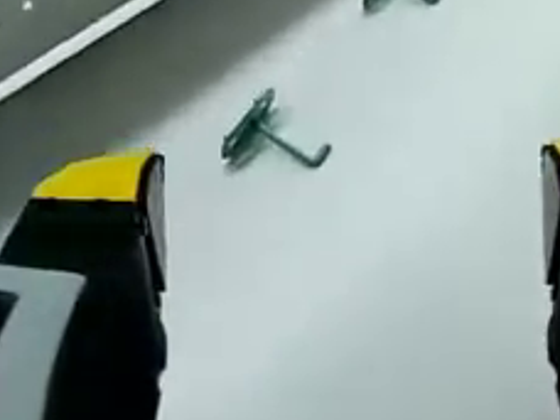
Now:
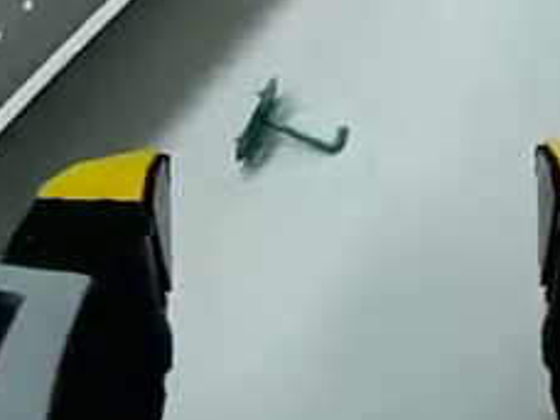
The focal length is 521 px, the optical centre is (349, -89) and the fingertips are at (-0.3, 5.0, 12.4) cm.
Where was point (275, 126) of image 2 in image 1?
[266, 133]
